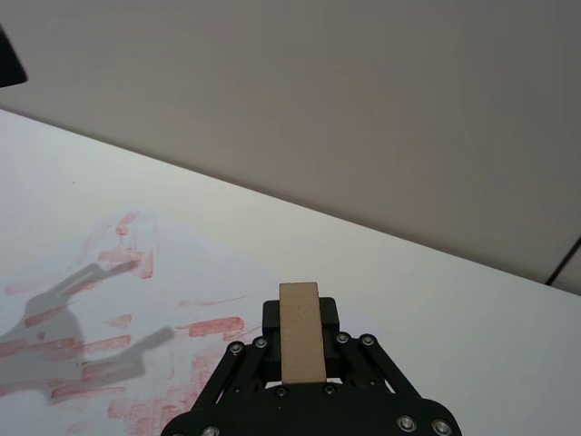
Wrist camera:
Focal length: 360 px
(1) Of the stamp at (x=300, y=331) and pixel (x=500, y=307), which one is farther from the camera? Answer in a sentence.
Solution: Checking pixel (x=500, y=307) against the stamp at (x=300, y=331), the farther from the camera turns out to be pixel (x=500, y=307).
(2) Of pixel (x=420, y=211) and pixel (x=496, y=136), which one is farther from the camera? Answer in a sentence.
Solution: Checking pixel (x=496, y=136) against pixel (x=420, y=211), the farther from the camera turns out to be pixel (x=420, y=211).
(3) Of pixel (x=395, y=420) and pixel (x=22, y=327), which one is farther from the camera? Answer in a sentence.
Solution: Checking pixel (x=22, y=327) against pixel (x=395, y=420), the farther from the camera turns out to be pixel (x=22, y=327).
(4) Estimate the true distance between pixel (x=496, y=136) and the stamp at (x=300, y=331). Answer in a sentence.
Solution: The distance separating pixel (x=496, y=136) and the stamp at (x=300, y=331) is roughly 22.7 cm.
(5) Estimate depth: pixel (x=537, y=117). Answer in a sentence.
Solution: Seen from the camera, pixel (x=537, y=117) lies at a depth of 25.4 cm.
(6) the depth at pixel (x=520, y=374)? Answer in a sentence.
Solution: Looking through the camera, pixel (x=520, y=374) is about 26.0 cm away.
